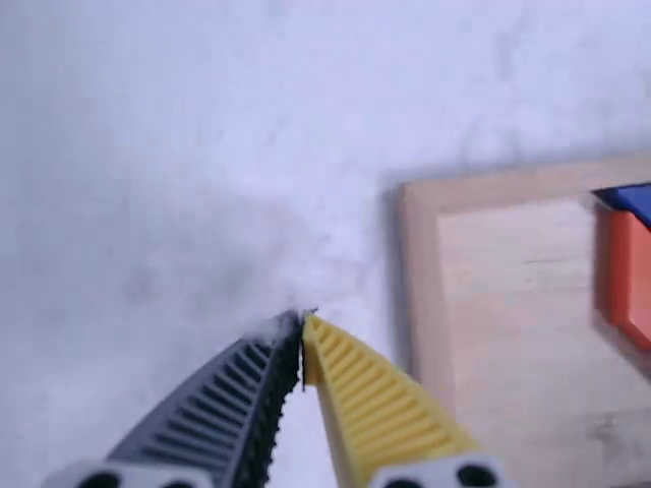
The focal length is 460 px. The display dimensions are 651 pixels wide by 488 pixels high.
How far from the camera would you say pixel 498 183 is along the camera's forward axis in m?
0.14

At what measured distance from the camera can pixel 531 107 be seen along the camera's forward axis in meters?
0.14

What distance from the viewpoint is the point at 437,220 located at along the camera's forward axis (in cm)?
14.5

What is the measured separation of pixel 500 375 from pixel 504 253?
4.0 cm

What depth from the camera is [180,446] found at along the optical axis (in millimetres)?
82

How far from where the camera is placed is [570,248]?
0.15m

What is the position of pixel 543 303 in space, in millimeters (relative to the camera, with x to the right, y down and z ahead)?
(70, 19, 148)

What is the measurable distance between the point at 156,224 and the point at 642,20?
0.17 metres

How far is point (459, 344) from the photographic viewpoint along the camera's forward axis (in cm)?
14.8

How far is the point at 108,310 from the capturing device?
0.469 ft

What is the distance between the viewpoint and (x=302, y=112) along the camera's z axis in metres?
0.14

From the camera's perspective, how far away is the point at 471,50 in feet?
0.47

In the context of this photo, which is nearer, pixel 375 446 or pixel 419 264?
pixel 375 446

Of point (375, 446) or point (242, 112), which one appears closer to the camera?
point (375, 446)

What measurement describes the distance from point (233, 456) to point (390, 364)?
41 millimetres

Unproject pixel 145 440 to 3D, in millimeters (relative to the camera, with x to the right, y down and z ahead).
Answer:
(-32, 35, 82)

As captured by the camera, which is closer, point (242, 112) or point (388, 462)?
point (388, 462)

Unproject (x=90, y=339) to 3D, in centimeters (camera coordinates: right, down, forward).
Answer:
(-7.3, 2.9, 14.3)

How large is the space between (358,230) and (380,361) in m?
0.05
